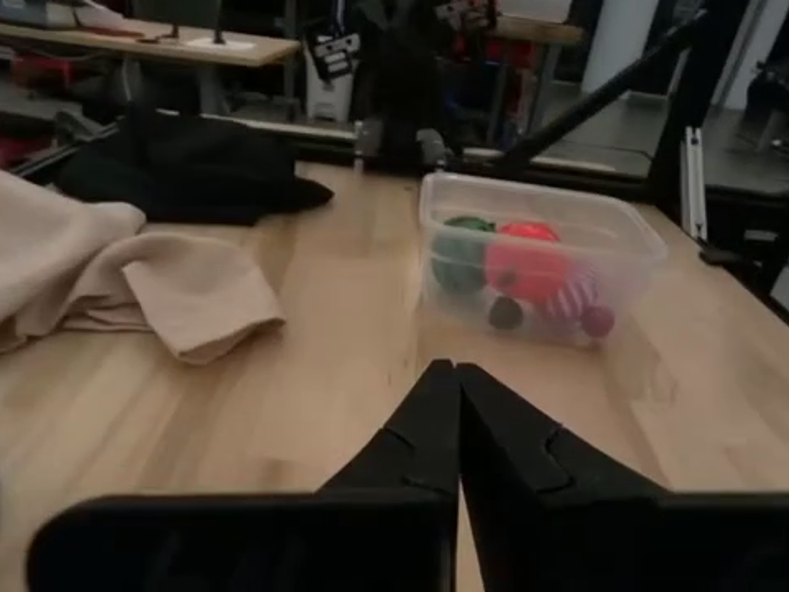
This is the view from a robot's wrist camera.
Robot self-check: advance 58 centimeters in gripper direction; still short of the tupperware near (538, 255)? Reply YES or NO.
NO
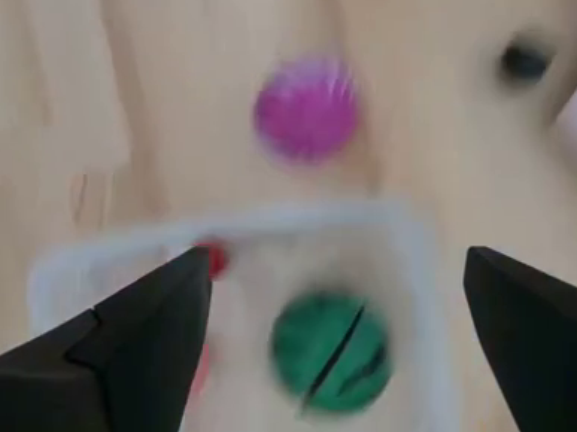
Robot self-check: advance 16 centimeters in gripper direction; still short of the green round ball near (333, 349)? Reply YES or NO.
NO
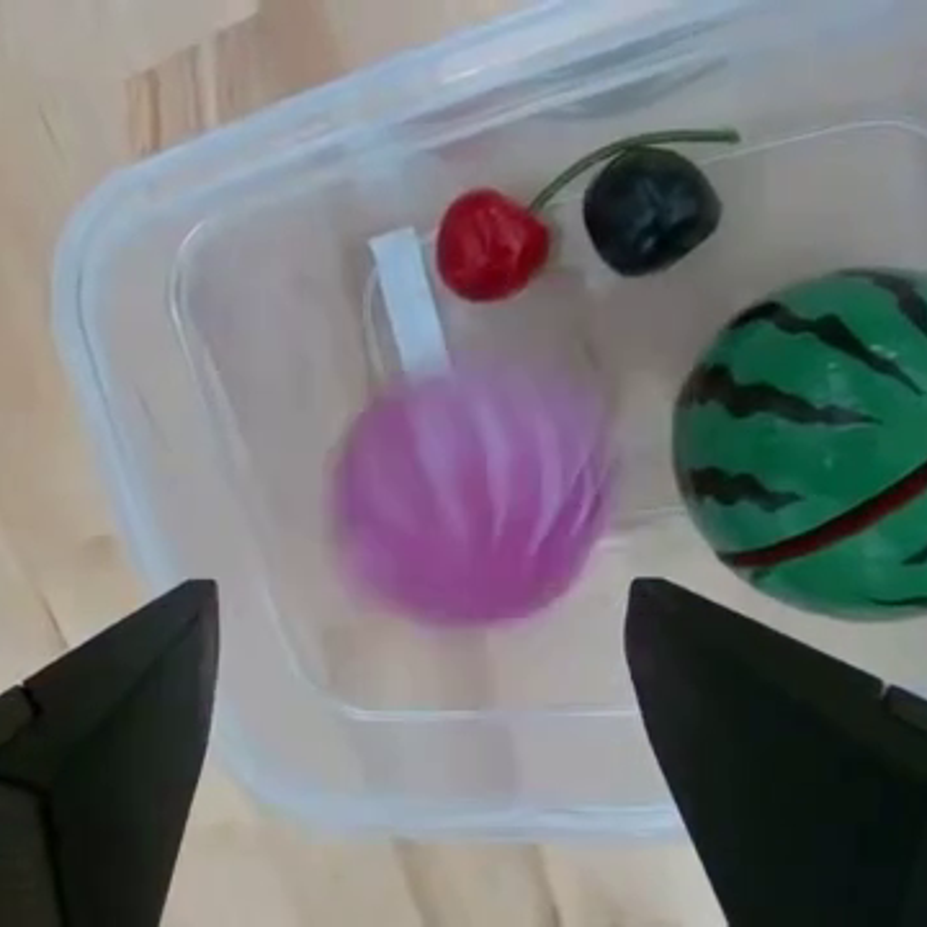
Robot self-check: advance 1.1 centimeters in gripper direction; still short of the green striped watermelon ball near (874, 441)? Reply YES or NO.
YES
